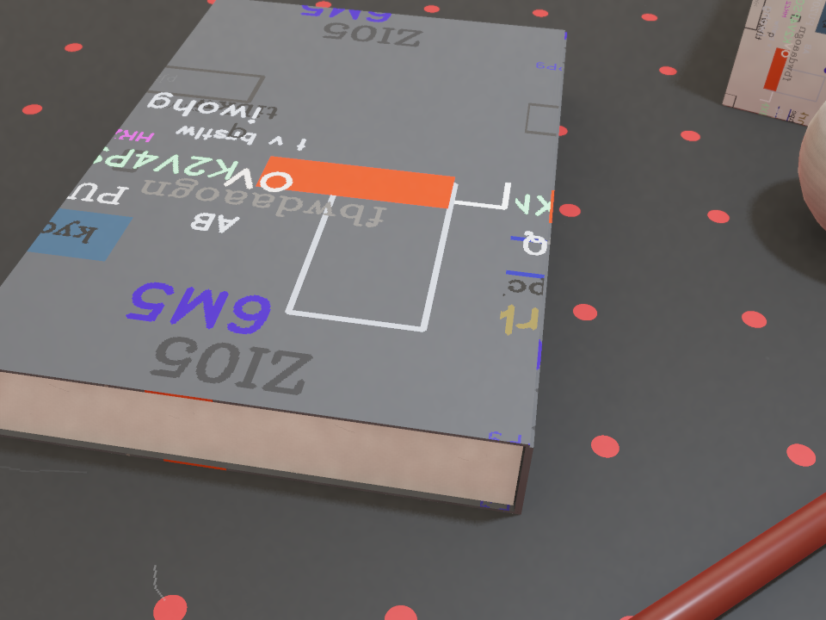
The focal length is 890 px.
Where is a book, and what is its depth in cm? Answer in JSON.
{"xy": [307, 259], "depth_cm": 27.6}
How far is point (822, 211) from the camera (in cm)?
31.6
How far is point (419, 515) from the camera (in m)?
0.245
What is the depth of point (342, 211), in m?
0.294
